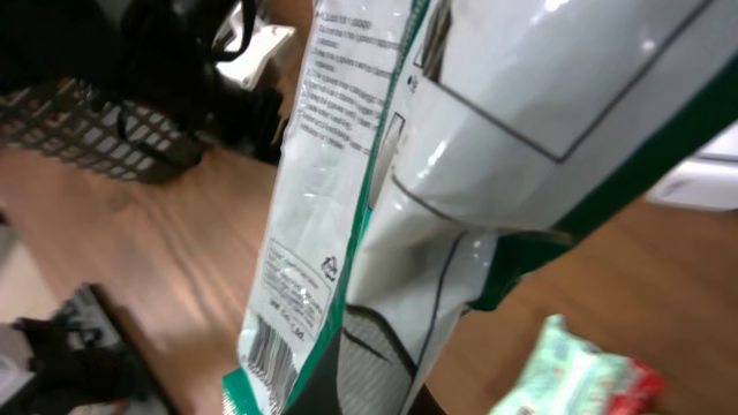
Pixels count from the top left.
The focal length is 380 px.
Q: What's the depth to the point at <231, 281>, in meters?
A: 0.501 m
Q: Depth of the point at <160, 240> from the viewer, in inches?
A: 21.6 in
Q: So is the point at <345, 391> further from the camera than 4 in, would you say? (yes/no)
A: No
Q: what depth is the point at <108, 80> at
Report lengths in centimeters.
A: 22.9 cm
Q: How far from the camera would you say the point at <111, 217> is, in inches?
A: 23.0 in
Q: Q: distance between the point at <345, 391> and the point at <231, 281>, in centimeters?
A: 47.7 cm
